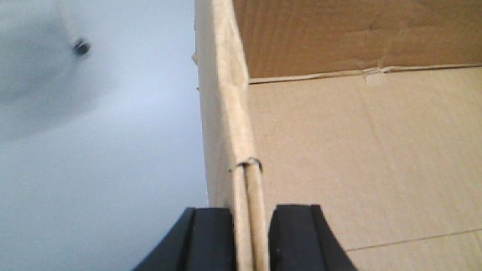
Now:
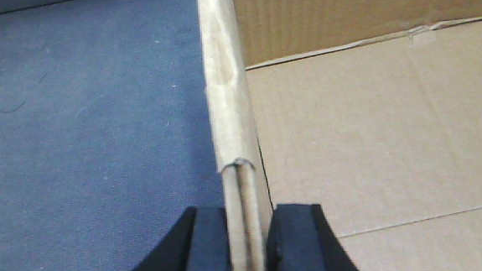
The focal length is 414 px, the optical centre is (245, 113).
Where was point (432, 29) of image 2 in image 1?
[383, 72]
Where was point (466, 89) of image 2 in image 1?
[414, 131]
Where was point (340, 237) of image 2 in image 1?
hidden
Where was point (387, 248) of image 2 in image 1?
out of view
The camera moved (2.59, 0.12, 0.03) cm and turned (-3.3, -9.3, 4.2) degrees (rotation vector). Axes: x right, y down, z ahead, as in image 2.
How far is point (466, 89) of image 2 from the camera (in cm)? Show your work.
In image 1: (414, 131)
Lens distortion: small
Corrected for the turn = (414, 131) rotated by (3.3, 9.3, -4.2) degrees = (499, 92)
Disparity in x = 499 - 466 = 33 px
Pixels from centre = 499 - 245 = 254 px
Depth = (focal length × move right - pixels from centre × move ahead) / disparity = (414 × 2.59 - 254 × 0.03) / 33 = (1072.26 - 7.62) / 33 = 1064.64 / 33 = 32.3 cm
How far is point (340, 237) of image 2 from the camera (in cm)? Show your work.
In image 1: hidden, so can't triangulate
Depth by eye ≈ 26.4 cm
